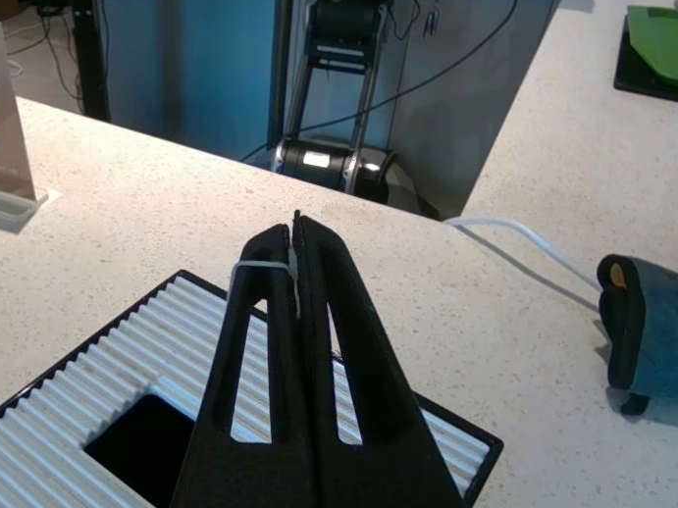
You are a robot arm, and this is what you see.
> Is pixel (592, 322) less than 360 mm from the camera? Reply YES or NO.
NO.
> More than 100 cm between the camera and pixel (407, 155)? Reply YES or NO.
YES.
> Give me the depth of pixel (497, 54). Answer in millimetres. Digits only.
1500
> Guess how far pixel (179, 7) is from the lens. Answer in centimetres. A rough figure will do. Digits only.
173
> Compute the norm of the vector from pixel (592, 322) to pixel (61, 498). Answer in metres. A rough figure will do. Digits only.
0.40
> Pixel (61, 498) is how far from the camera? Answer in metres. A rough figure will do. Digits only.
0.16
